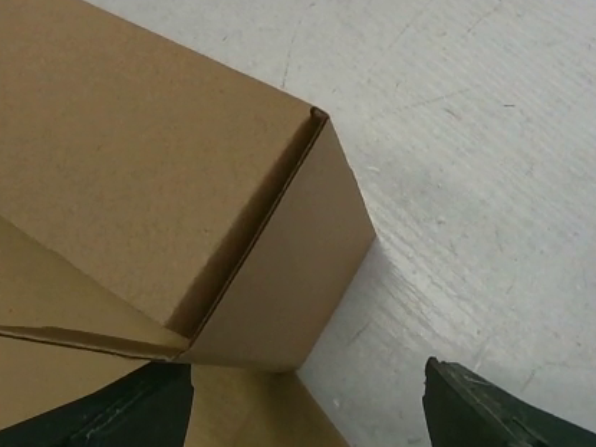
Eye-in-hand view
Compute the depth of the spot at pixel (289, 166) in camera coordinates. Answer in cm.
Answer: roughly 10.0 cm
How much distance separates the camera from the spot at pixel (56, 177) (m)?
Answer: roughly 0.104 m
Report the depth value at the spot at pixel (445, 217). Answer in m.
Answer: roughly 0.179 m
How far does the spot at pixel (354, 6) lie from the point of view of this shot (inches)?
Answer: roughly 8.4 in
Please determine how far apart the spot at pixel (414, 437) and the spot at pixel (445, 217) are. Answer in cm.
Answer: roughly 6.7 cm
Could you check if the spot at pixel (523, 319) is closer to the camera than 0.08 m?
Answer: no
